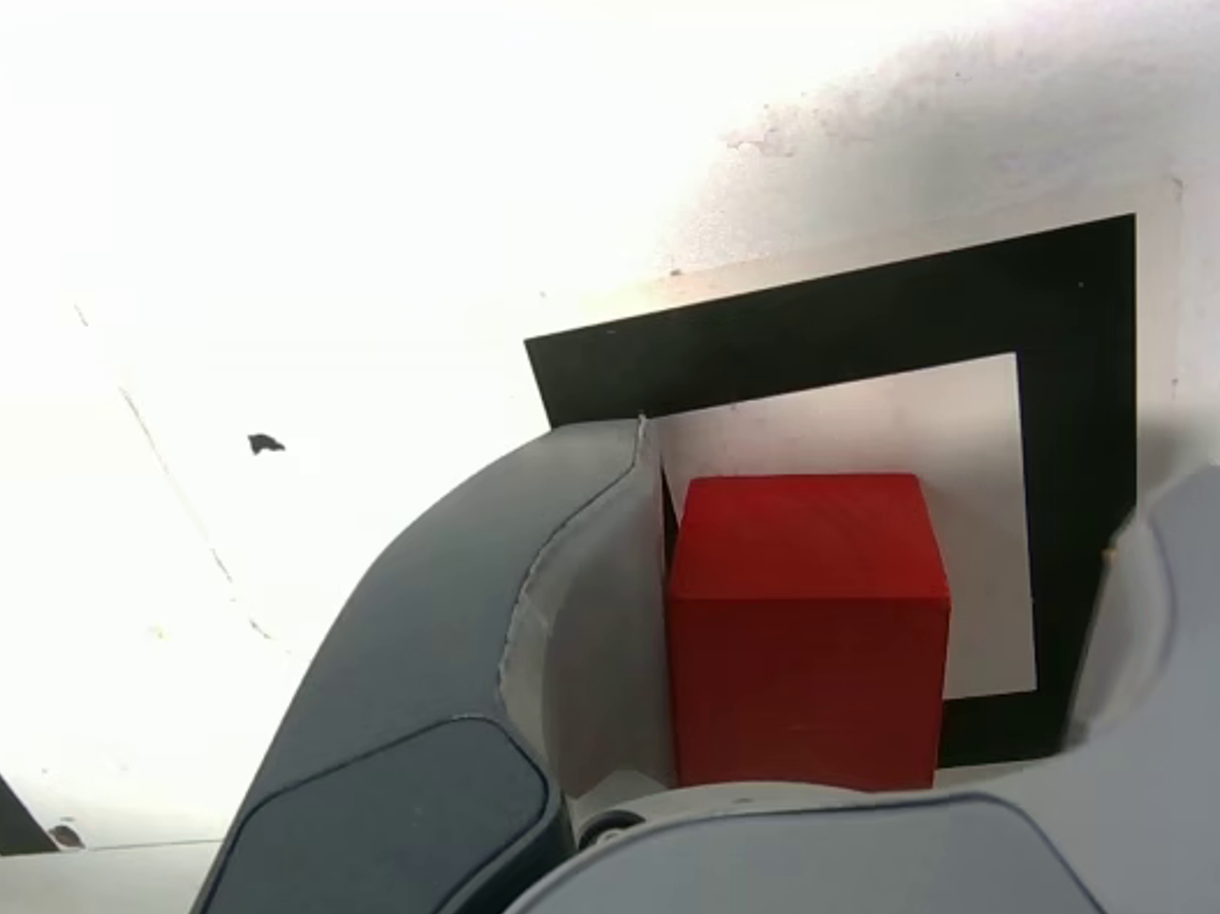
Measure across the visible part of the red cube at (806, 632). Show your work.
Actual size ≈ 3.9 cm
Edges: (670, 632), (947, 632)
Size in pixels = 947 − 670 = 277 px
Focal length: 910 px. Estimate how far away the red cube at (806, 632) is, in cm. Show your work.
Distance from the camera = focal length × actual size ÷ size in pixels = 910 × 3.9 ÷ 277 = 12.8 cm
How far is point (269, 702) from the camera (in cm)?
20.5
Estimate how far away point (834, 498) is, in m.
0.152
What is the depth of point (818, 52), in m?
0.129
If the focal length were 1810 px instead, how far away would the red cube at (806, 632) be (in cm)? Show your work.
Distance from the camera = focal length × actual size ÷ size in pixels = 1810 × 3.9 ÷ 277 = 25.5 cm
